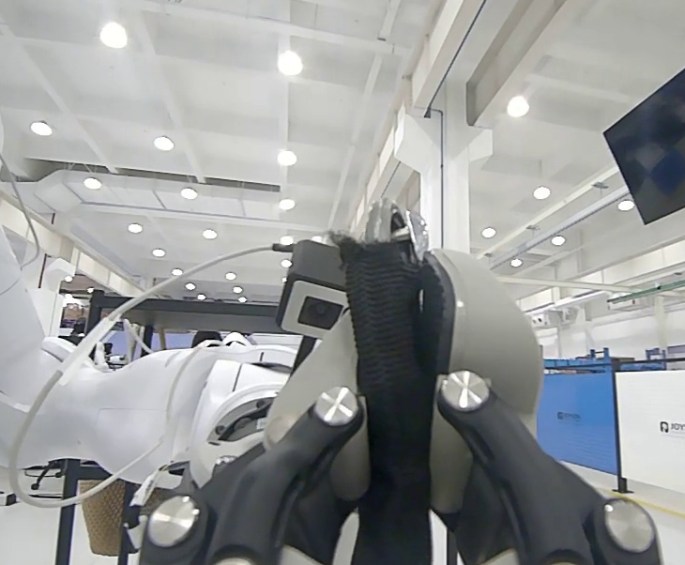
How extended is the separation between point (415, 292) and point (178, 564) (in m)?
0.07

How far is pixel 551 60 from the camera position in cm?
380.9

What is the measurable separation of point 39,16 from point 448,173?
12.782 ft

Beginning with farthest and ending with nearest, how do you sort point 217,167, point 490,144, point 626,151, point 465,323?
point 217,167
point 490,144
point 626,151
point 465,323

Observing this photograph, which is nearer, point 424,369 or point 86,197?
point 424,369

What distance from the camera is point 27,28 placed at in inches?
172.62

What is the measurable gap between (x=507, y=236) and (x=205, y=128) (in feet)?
13.40

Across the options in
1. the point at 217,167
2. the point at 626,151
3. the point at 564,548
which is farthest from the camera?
the point at 217,167

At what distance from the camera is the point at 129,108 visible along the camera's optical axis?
5306mm

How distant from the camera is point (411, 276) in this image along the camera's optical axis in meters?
0.10

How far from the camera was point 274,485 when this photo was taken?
0.08m

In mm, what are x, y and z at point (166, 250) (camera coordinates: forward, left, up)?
(6726, 2485, 436)

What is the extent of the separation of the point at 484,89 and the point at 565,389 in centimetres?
301.7

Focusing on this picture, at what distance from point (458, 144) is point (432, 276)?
4591mm

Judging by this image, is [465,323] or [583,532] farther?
[465,323]

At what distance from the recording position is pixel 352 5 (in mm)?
3969

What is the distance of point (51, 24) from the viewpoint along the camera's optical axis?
4.36 metres

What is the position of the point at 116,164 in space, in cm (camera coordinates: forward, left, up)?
(615.9, 287.8, 148.2)

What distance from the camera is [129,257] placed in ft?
22.16

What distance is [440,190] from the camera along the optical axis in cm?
434.9

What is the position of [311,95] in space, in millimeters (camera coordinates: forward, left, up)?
(5011, 382, 2021)

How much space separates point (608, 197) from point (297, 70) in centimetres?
349.4

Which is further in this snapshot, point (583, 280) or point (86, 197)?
point (86, 197)
